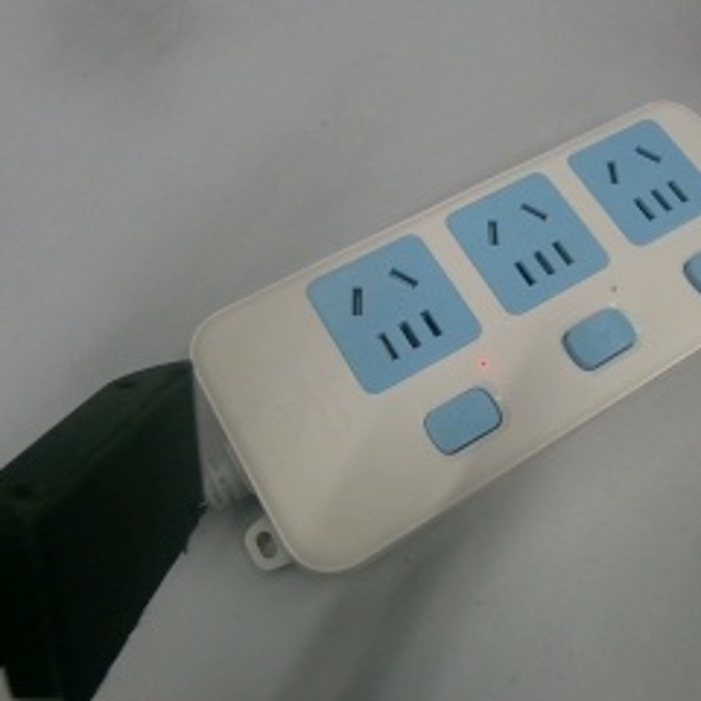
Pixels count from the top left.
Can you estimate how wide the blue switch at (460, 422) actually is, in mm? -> The blue switch at (460, 422): about 11mm.
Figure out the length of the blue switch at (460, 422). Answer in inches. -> Somewhere around 0.7in.
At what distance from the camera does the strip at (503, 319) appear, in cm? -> The depth is 16.4cm.
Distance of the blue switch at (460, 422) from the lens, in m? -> It's about 0.154m away.
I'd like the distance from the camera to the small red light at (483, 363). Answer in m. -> Maybe 0.159m.
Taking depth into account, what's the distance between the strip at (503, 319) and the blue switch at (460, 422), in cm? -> About 3.0cm, straight-line.
